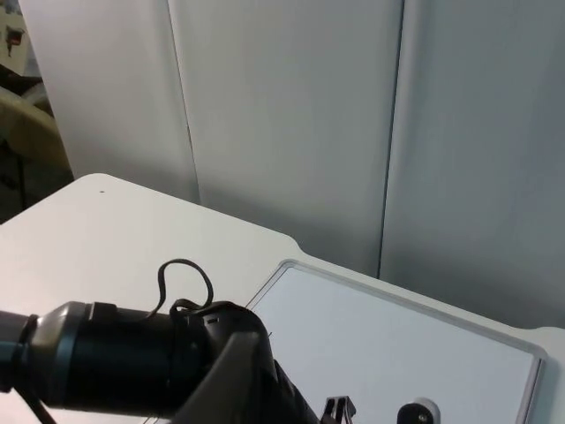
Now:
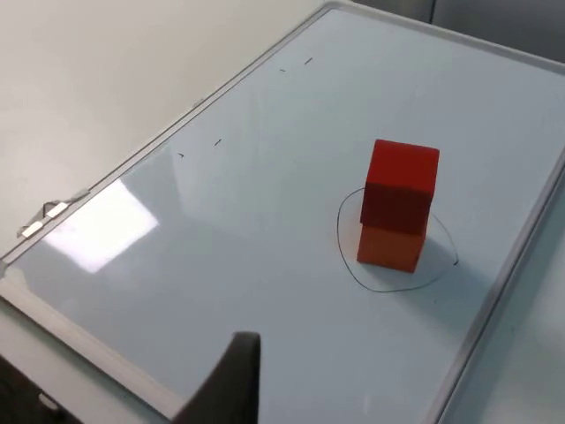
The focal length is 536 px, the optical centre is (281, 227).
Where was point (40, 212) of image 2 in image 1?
out of view
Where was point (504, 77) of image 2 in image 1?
[451, 348]
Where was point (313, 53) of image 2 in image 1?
[275, 322]
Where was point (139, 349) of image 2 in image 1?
out of view
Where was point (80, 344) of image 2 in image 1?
out of view
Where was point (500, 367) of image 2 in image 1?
out of view
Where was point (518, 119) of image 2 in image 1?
[467, 403]
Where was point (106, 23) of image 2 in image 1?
[80, 291]
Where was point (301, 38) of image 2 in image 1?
[263, 304]
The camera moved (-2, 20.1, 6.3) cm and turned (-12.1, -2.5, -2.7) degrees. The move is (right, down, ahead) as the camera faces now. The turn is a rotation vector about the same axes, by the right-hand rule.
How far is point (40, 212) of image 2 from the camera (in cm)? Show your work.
Match in image 1: out of view, so can't triangulate
Estimated depth ≈ 53.2 cm
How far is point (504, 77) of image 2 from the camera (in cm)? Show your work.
Match in image 1: (451, 348)
Lens distortion: small
With the camera's turn undone = (451, 348) rotated by (12.1, 2.5, 2.7) degrees = (469, 242)
Parallax in y = 242 - 77 = 165 px
Pixels from centre = 242 - 227 = 15 px
Depth = (focal length · move down - pixels from centre · move ahead) / parallax = (536 · 20.1 - 15 · 6.3) / 165 = (10773.6 - 94.5) / 165 = 10679.1 / 165 = 64.7 cm
